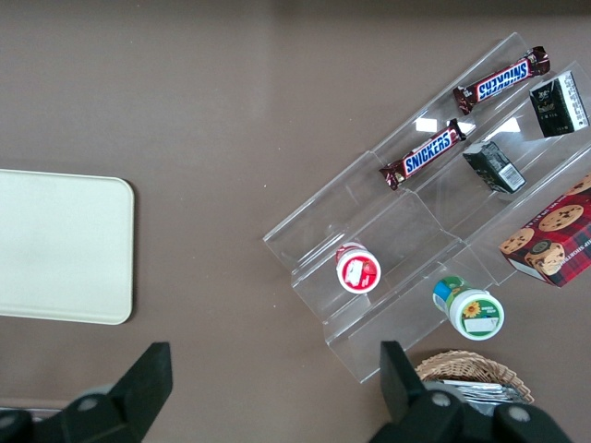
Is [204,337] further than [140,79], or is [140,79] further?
[204,337]

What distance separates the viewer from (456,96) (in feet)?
1.782

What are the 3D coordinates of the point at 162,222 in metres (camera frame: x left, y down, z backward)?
(0.234, 0.007, -0.622)

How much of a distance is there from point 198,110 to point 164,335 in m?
0.393

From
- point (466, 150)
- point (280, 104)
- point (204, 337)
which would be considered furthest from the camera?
point (204, 337)

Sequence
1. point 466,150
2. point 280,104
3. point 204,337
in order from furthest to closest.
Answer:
point 204,337
point 280,104
point 466,150

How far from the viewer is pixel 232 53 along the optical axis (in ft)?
1.910

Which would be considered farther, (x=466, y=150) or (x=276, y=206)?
(x=276, y=206)

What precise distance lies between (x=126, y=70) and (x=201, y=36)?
136mm

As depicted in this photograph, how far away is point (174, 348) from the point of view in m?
0.648

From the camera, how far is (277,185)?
60.5 centimetres

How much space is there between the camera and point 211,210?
0.615m

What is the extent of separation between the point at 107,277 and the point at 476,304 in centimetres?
57.7

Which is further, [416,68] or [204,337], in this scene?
[204,337]

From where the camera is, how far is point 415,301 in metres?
0.500

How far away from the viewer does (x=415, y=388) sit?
4.18 inches

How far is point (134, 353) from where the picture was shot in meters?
0.659

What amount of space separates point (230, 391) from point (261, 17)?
63.2cm

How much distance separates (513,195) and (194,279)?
52.8cm

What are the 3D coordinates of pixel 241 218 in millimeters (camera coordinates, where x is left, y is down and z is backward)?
(100, -1, -614)

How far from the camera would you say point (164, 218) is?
0.621 meters

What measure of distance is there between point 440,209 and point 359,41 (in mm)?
293

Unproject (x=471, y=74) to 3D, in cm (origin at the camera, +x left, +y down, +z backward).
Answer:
(-26.1, -22.2, -56.6)
